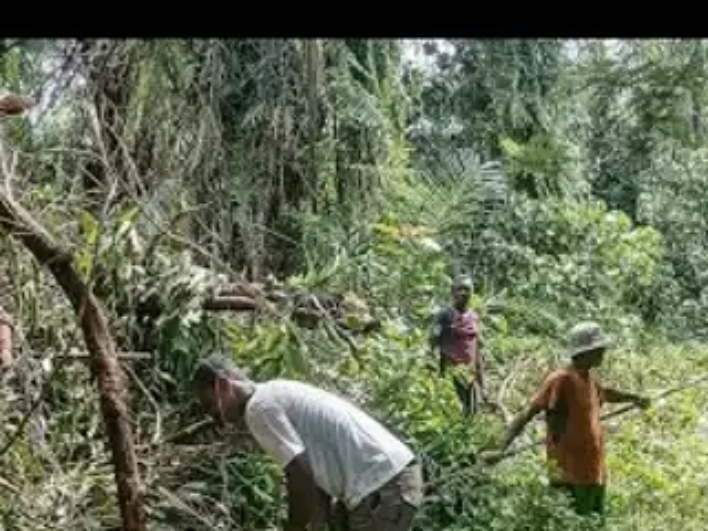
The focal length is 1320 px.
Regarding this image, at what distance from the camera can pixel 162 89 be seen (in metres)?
8.55

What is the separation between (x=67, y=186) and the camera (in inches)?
288

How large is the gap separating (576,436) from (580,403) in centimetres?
17

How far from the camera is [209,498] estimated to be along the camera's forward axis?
6.05 m

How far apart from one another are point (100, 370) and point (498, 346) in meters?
6.95

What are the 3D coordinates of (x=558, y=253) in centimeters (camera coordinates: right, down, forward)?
(241, -14, 1544)

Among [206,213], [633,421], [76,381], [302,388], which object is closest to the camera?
[302,388]

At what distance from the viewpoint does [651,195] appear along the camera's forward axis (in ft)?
63.7

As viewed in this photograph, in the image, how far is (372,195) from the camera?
1094 centimetres

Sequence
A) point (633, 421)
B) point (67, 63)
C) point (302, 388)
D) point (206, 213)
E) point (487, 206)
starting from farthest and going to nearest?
point (487, 206), point (633, 421), point (206, 213), point (67, 63), point (302, 388)

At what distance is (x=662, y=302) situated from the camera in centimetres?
1813

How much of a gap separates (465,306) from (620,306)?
7248mm

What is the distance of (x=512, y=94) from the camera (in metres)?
14.9

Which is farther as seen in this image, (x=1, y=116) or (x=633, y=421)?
(x=633, y=421)

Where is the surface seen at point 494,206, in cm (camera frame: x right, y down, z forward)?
(155, -65, 1451)

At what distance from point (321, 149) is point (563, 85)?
565 centimetres

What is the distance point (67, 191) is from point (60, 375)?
5.18 feet

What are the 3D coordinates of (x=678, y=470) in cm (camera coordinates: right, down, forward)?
(249, 158, 999)

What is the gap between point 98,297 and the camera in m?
6.19

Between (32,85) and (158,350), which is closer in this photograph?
(158,350)

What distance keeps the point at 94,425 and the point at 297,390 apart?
1582 mm

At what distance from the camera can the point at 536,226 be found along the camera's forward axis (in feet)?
49.8
